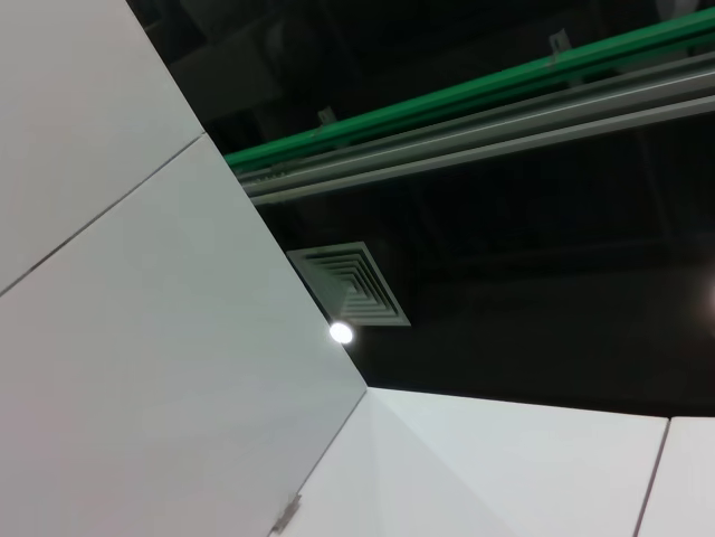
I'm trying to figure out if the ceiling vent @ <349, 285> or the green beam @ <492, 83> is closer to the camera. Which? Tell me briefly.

The green beam is in front.

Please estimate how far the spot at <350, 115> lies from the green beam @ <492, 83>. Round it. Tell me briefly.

Around 0.7 m, point to point.

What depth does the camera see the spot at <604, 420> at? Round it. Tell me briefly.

0.7 m or so.

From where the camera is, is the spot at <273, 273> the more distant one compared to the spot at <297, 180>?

no

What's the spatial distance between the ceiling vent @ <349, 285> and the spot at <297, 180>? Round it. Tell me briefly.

It comes to 0.8 m.

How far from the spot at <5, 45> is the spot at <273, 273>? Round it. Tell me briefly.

0.4 m or so.

